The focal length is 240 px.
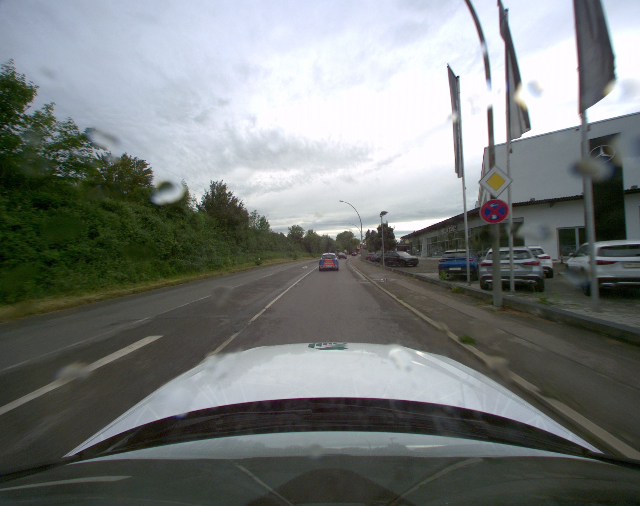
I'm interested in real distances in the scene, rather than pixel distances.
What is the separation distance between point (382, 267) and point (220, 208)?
2027 cm

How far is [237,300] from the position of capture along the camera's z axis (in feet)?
25.6

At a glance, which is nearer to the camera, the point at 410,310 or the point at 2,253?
the point at 410,310

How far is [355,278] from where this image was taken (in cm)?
1422

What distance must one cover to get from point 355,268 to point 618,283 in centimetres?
1702

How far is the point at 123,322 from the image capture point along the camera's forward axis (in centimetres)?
577

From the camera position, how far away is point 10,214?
31.2 ft

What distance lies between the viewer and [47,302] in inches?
323

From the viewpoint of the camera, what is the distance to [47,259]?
383 inches

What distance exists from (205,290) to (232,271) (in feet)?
35.0

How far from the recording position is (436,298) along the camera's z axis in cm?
725

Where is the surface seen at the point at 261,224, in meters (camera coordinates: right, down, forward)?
(-10.22, -4.33, 38.89)

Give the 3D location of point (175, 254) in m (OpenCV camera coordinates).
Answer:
(-10.66, 0.18, 17.10)

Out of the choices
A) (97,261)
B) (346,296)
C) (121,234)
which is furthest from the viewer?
(121,234)

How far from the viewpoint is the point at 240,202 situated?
30.1 metres

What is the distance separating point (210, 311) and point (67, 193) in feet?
45.7

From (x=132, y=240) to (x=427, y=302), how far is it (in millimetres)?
16381

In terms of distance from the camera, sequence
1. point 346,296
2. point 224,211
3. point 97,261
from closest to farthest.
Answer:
point 346,296 → point 97,261 → point 224,211

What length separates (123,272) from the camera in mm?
12379

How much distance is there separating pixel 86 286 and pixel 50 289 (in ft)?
3.51

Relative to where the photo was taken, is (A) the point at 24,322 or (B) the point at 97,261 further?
(B) the point at 97,261

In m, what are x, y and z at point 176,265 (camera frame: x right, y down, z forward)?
(-10.25, 0.93, 16.61)

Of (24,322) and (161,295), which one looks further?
(161,295)
